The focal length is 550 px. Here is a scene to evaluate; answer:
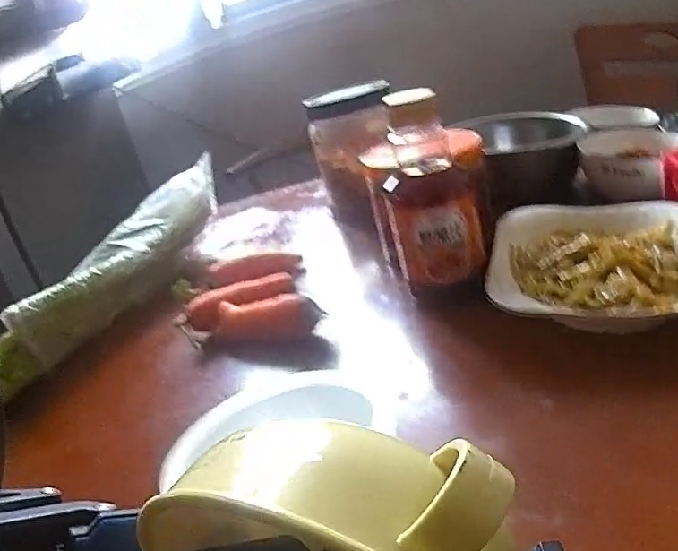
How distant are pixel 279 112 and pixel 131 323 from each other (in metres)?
1.000

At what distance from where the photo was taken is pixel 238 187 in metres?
1.511

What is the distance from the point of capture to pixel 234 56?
1.380m

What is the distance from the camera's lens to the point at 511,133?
0.604m

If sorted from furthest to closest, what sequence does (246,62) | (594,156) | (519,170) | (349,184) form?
(246,62) > (349,184) > (519,170) > (594,156)

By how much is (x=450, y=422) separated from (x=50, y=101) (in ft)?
3.491

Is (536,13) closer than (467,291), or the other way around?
(467,291)

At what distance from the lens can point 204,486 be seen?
0.107 m

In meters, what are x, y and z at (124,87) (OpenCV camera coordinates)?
(-0.612, -0.553, 1.423)

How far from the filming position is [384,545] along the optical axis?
8.9 cm

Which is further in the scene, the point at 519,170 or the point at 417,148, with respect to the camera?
the point at 519,170

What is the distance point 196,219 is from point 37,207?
0.668 metres

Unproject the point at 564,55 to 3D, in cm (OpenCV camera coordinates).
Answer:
(53.4, -59.6, 126.1)

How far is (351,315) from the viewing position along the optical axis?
42.8 cm

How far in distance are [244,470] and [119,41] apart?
59.26 inches

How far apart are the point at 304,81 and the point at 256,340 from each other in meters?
1.109

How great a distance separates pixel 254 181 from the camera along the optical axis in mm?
1404

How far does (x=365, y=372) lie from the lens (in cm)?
35.6

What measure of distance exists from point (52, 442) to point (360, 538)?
16.17 inches

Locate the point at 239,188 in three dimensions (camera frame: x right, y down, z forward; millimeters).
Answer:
(-278, -247, 1510)

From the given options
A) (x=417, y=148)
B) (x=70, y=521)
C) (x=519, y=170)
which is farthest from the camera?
(x=519, y=170)

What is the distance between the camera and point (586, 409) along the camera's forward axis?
268mm

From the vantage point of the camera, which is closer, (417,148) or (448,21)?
(417,148)
